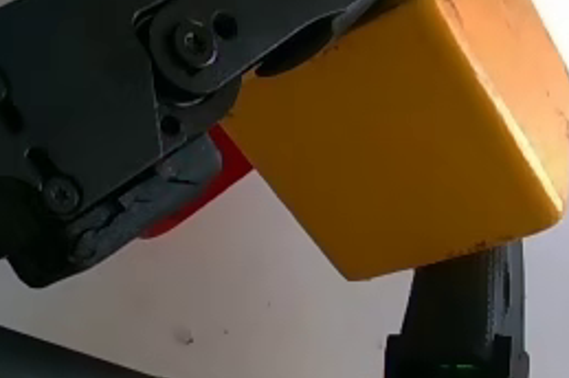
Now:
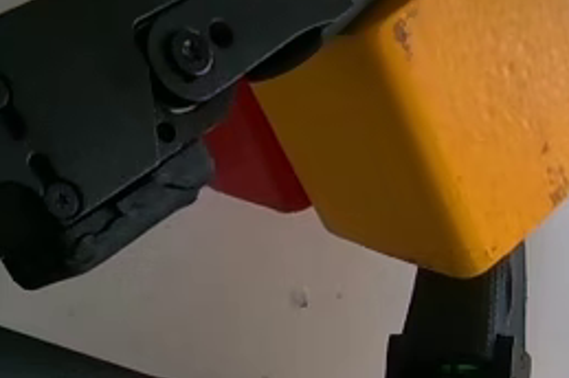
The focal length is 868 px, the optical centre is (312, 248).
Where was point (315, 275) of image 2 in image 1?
[199, 313]
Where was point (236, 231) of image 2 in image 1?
[113, 273]
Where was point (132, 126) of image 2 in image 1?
on the gripper
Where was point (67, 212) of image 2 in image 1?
on the gripper
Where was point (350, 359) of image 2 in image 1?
out of view
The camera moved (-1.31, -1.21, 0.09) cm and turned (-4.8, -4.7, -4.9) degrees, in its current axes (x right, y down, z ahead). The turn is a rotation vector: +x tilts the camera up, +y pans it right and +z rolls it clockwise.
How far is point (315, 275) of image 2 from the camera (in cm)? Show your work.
In image 1: (199, 313)
Lens distortion: small
Without the rotation = (199, 313) rotated by (4.8, 4.7, 4.9) degrees = (269, 233)
Disparity in x = 269 − 315 = -46 px
Pixels from centre = 269 − 312 = -43 px
Depth = (focal length × move right − pixels from centre × move ahead) / disparity = (868 × (-1.31) − (-43) × 0.09) / (-46) = (-1137.08 − (-3.87)) / (-46) = -1133.21 / (-46) = 24.6 cm
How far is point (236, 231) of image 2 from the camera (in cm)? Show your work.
In image 1: (113, 273)
Lens distortion: small
Without the rotation = (113, 273) rotated by (4.8, 4.7, 4.9) degrees = (188, 187)
Disparity in x = 188 − 236 = -48 px
Pixels from centre = 188 − 312 = -124 px
Depth = (focal length × move right − pixels from centre × move ahead) / disparity = (868 × (-1.31) − (-124) × 0.09) / (-48) = (-1137.08 − (-11.16)) / (-48) = -1125.92 / (-48) = 23.5 cm
